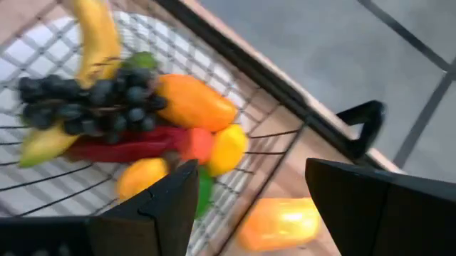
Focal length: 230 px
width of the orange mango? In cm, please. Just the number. 6.0
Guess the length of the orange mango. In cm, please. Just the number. 9.5
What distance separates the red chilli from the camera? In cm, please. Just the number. 26.5
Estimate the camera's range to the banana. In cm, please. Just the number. 25.1
